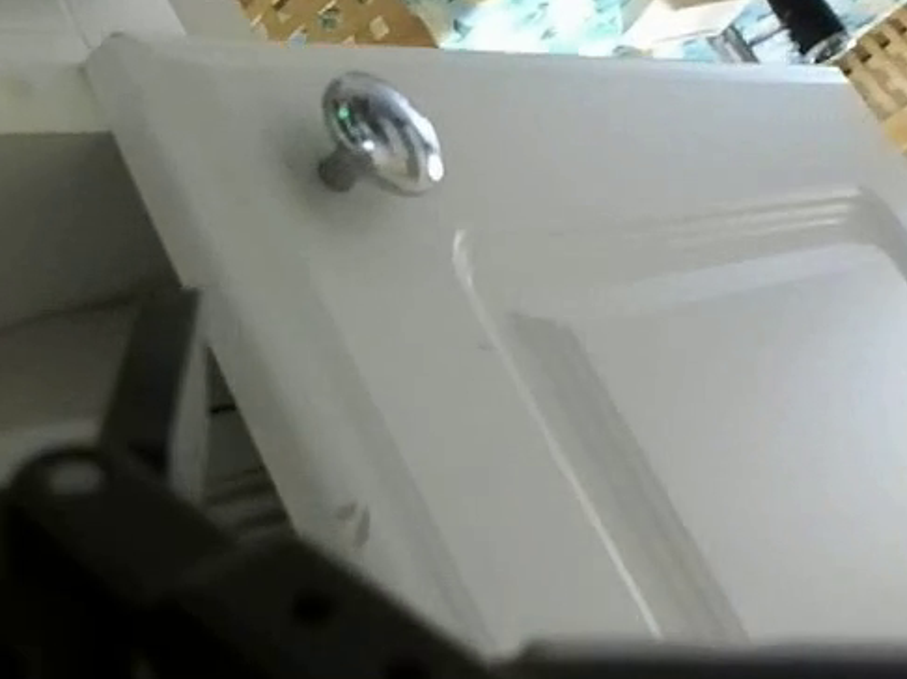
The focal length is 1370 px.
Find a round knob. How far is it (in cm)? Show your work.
Pixel: (389, 148)
Opposite edges: (380, 186), (386, 83)
Size in pixels = sqrt((386 - 380)^2 + (186 - 83)^2) = 103 px
Real size: about 2.3 cm
Depth = focal length * real size / size in pixels = 1370 * 2.3 / 103 = 30.6 cm
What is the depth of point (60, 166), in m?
0.29
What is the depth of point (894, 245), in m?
0.48
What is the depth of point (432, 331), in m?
0.28
